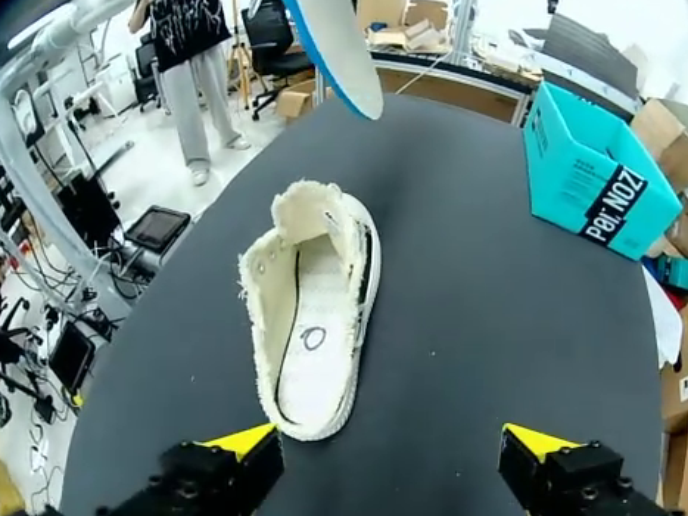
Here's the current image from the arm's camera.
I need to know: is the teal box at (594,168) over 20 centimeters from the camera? yep
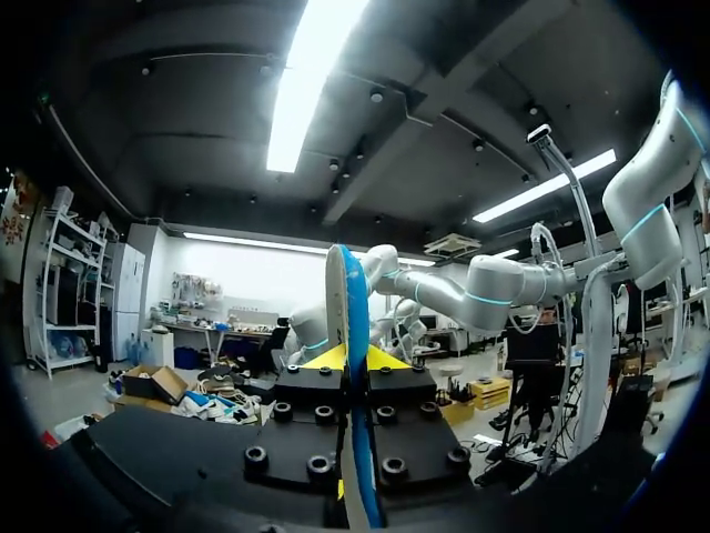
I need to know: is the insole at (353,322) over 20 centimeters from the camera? nope
